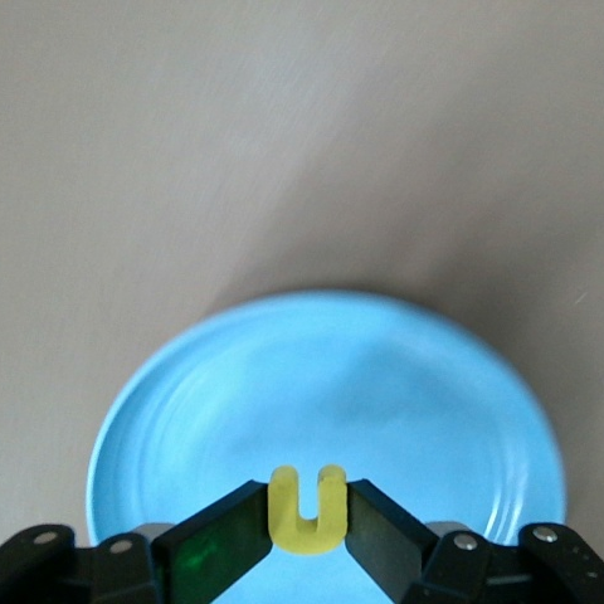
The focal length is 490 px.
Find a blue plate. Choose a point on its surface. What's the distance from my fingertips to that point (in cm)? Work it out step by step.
Where the fingertips would meet: at (309, 492), depth ≈ 16.4 cm
Blue plate: at (308, 380), depth ≈ 20.6 cm
Forward = object depth - fingertip depth = 20.6 - 16.4 = 4.2 cm
Right of the fingertips ≈ -0.3 cm
Down from the fingertips ≈ -3.1 cm
Straight-line distance = √(forward² + right² + down²) = √(4.2² + (-0.3)² + (-3.1)²) = 5.2 cm
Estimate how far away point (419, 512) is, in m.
0.221
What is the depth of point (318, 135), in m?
0.187
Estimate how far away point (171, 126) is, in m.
0.186
